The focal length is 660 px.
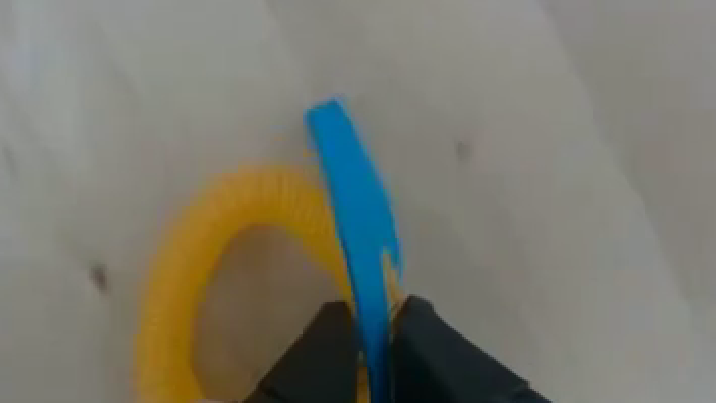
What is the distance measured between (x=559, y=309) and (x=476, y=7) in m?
0.060

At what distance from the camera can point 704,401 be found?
0.135 m

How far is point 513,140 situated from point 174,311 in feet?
0.229

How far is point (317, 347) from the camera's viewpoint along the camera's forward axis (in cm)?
8.5

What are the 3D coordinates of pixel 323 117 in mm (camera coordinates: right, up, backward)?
(-6, 15, -117)

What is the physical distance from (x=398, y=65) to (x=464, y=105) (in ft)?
0.048

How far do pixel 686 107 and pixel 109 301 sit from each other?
116mm

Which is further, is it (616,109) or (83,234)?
(616,109)

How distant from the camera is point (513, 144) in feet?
0.414

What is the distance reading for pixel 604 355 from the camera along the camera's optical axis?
13.0 centimetres

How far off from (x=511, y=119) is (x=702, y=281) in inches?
2.02

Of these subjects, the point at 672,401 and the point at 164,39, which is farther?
the point at 672,401

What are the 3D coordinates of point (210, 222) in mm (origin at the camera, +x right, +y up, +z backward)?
(-26, -4, -112)

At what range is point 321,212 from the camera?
11.5cm

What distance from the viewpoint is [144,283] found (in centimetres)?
11.1

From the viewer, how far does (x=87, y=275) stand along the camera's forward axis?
0.360 feet

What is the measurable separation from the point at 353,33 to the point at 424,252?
0.042m

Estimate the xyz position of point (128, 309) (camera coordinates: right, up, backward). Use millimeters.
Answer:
(-40, -19, -111)

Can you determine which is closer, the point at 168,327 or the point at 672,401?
the point at 168,327

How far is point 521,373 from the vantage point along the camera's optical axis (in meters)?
0.126

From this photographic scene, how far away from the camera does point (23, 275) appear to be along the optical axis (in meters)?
0.107
